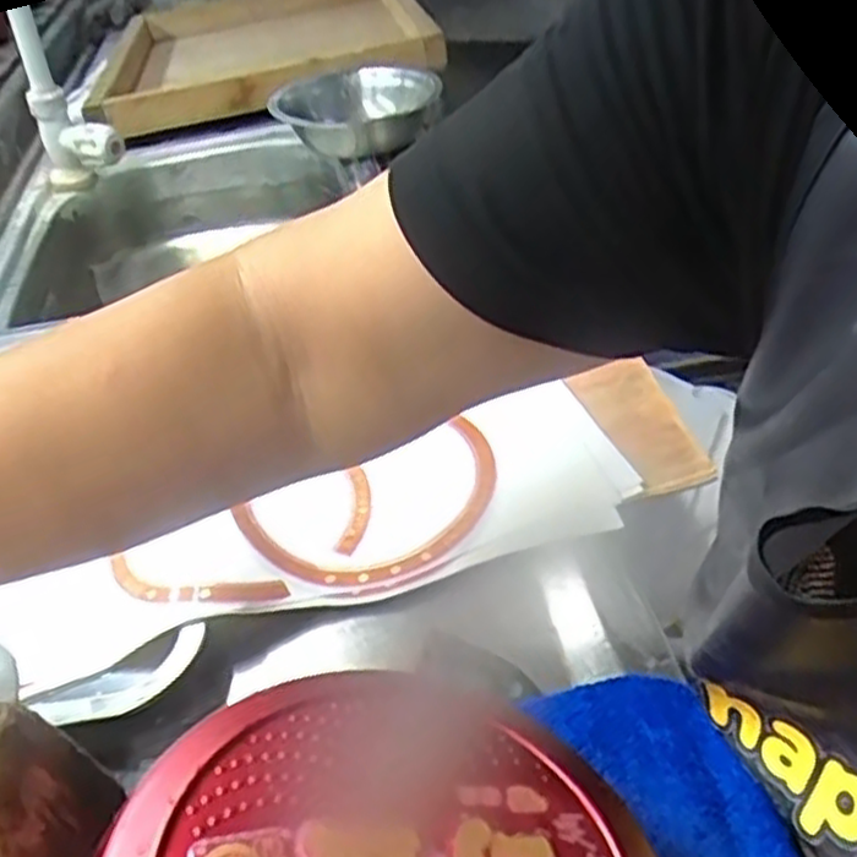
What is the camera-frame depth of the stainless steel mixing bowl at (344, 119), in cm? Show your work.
Opposite edges: (269, 113), (441, 81)
True size across the line of sight ≈ 17.5 cm
Apparent size = √((441 − 269)² + (113 − 81)²) = 175 px
Focal length ≈ 880 px
Distance from the camera = focal length × true size ÷ apparent size = 880 × 17.5 ÷ 175 = 88.0 cm
